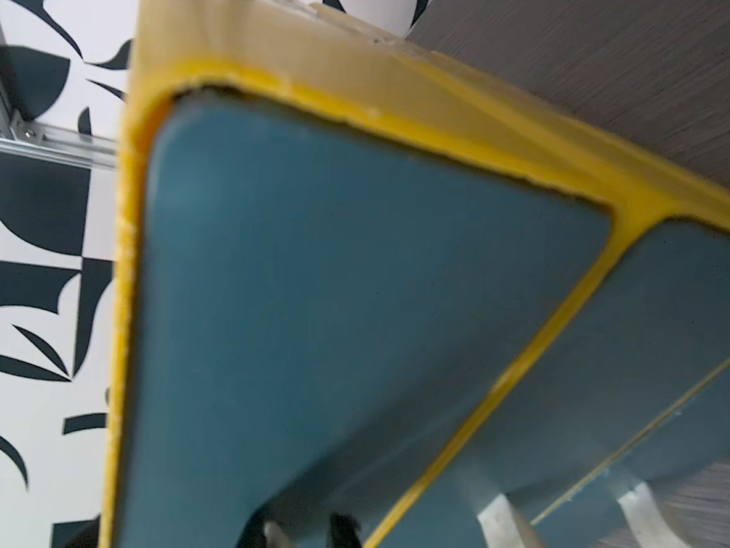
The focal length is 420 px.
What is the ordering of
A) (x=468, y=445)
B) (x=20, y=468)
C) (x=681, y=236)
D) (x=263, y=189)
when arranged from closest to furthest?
(x=263, y=189), (x=681, y=236), (x=468, y=445), (x=20, y=468)

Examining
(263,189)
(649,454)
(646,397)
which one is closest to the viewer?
(263,189)

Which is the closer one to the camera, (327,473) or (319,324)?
(319,324)

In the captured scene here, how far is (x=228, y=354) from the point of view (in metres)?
0.06

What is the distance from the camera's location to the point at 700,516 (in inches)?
7.38

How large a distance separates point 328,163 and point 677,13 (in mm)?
249

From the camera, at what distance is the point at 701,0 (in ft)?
0.70

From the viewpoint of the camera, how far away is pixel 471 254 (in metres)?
0.06

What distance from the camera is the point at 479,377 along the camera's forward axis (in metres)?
0.09

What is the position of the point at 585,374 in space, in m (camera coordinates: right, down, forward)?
(0.050, 0.022, 0.102)

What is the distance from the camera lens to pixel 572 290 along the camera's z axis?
0.259 feet

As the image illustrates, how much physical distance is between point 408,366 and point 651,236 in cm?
4.6

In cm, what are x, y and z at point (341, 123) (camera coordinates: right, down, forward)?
(-0.3, -1.6, 4.7)

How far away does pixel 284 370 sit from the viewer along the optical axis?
0.215 feet

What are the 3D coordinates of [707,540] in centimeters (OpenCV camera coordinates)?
(13.8, 10.2, 18.5)

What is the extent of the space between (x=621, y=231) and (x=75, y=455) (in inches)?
24.69

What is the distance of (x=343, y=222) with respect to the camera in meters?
0.05

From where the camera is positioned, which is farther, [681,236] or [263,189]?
[681,236]

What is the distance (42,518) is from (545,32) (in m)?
0.68

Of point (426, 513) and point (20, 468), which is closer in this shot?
point (426, 513)

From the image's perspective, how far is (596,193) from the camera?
2.68 inches

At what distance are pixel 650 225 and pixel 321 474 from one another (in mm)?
74

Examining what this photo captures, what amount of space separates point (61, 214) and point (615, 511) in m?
0.67
